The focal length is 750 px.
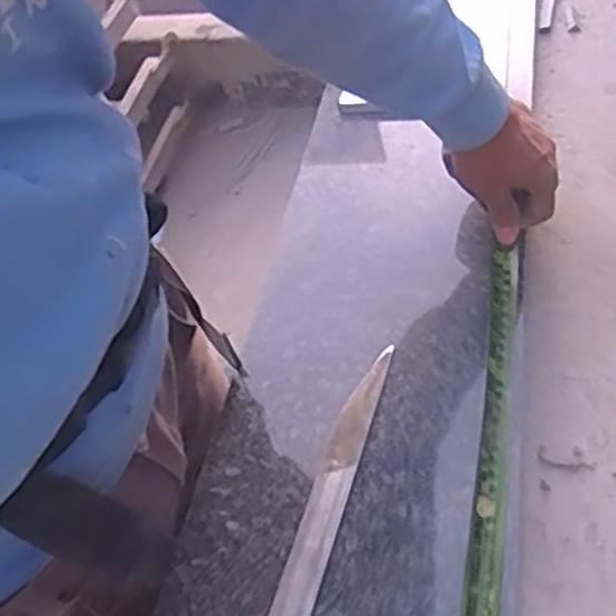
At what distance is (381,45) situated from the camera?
0.455 meters

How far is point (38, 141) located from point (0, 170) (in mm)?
21

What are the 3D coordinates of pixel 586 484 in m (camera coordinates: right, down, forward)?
(0.188, 0.119, 0.493)

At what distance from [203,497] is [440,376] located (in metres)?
0.184

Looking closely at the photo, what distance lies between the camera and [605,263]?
0.599 metres

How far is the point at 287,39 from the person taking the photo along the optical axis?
0.425m

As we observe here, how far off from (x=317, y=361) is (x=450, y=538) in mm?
170

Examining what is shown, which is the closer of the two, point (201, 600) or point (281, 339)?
point (201, 600)

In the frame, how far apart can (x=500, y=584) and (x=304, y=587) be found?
119 millimetres

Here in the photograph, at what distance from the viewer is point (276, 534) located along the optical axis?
503mm

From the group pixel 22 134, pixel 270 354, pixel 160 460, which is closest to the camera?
pixel 22 134

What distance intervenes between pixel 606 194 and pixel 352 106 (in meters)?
0.268

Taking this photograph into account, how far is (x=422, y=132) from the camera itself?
2.286 feet

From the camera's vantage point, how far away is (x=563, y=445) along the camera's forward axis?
510 mm

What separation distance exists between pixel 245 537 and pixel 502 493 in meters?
0.168

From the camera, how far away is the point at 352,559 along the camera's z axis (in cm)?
48.4

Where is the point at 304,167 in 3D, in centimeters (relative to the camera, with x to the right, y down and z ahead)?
(-0.1, -13.7, 73.0)

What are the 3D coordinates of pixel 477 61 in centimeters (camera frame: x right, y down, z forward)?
(11.6, -16.8, 49.0)

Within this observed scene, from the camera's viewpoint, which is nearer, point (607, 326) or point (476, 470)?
point (476, 470)

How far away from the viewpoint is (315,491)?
1.679 feet

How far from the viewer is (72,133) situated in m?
0.291

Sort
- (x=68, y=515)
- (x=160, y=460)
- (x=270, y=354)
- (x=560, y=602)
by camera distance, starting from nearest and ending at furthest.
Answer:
(x=68, y=515)
(x=560, y=602)
(x=160, y=460)
(x=270, y=354)
